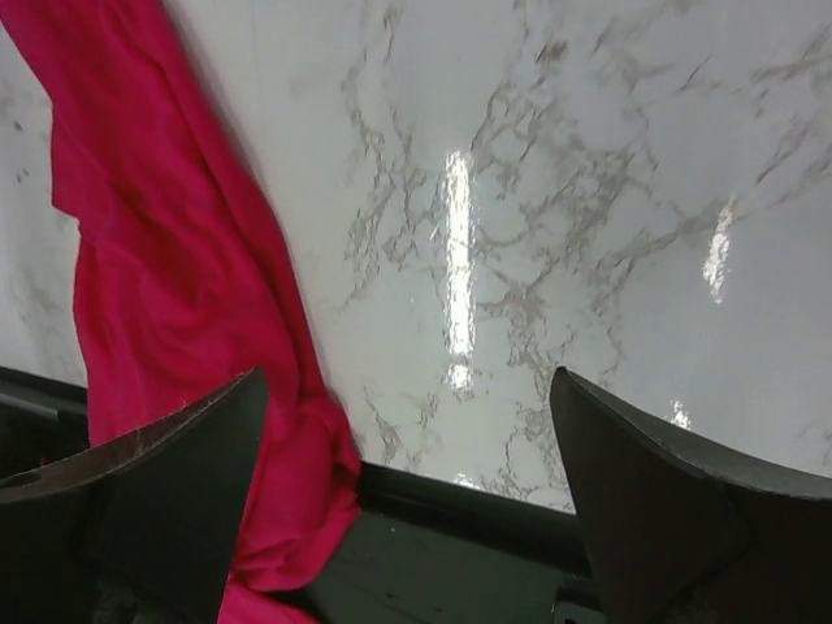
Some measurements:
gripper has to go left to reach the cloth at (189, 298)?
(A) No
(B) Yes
(B)

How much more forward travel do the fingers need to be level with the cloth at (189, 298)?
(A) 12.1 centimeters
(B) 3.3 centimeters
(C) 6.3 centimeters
(A)

